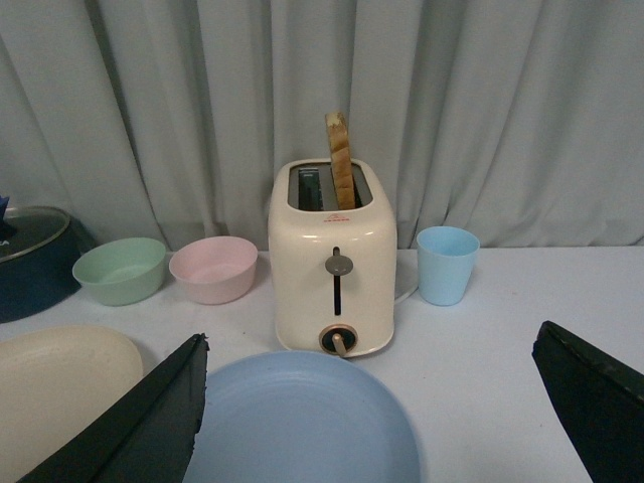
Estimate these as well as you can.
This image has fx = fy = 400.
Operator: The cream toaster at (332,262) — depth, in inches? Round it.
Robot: 14 inches
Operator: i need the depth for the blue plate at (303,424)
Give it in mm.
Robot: 364 millimeters
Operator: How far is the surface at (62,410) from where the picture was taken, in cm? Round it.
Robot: 38 centimeters
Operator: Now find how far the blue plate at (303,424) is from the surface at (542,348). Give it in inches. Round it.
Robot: 12 inches
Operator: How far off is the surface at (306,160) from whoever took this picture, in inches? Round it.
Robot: 21 inches
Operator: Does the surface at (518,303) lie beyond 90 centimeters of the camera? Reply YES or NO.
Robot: NO
